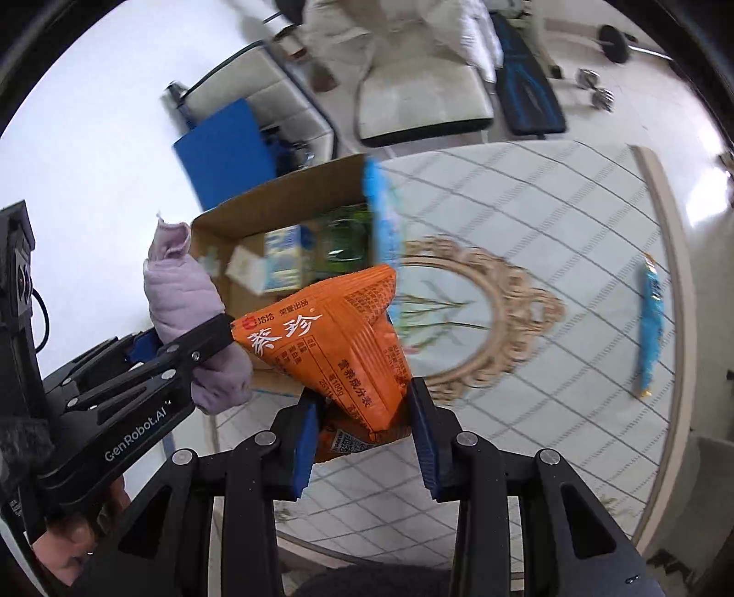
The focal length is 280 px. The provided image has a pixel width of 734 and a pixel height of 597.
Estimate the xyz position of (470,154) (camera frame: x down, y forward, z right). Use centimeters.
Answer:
(-21.2, 32.0, 14.3)

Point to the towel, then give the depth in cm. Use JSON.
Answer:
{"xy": [182, 304], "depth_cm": 13.9}

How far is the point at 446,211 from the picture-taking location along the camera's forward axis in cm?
33.1

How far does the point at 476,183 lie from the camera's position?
1.037ft

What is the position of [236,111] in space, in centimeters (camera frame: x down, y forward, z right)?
(-58.3, 60.5, -37.0)

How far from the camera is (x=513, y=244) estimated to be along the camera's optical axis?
295 mm

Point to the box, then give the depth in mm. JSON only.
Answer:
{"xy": [275, 202], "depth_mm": 352}

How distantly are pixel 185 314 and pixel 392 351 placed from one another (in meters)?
0.120

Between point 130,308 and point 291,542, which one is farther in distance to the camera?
point 130,308

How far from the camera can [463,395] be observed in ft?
1.007

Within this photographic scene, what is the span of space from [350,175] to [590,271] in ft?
1.006

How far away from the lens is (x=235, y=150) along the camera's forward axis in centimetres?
68.3

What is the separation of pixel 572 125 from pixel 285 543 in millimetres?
1711

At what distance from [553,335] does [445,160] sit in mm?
263

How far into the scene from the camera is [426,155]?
346 millimetres

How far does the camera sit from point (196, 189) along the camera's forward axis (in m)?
0.747

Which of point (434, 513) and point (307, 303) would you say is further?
point (434, 513)

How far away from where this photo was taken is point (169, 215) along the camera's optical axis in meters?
0.677

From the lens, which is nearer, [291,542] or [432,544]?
[432,544]

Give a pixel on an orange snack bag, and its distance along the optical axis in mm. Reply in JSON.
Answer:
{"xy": [334, 340], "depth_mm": 97}

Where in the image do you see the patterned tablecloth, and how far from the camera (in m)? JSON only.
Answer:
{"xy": [551, 221], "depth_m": 0.275}

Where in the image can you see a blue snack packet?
(652,322)
